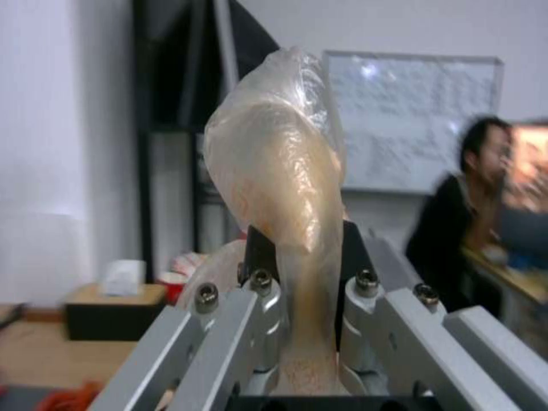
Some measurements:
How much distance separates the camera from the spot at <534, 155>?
approx. 39.6 inches
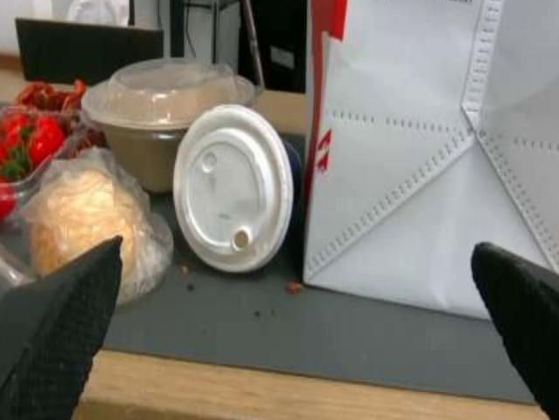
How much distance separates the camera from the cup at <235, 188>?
approx. 11.7 inches
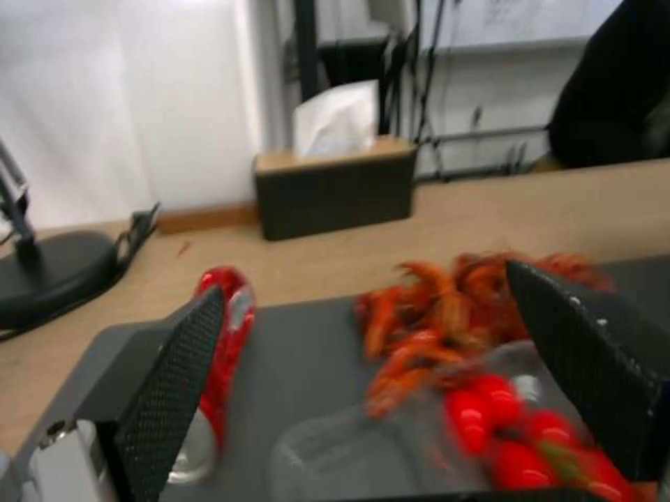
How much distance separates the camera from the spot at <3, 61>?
approx. 19.5 inches
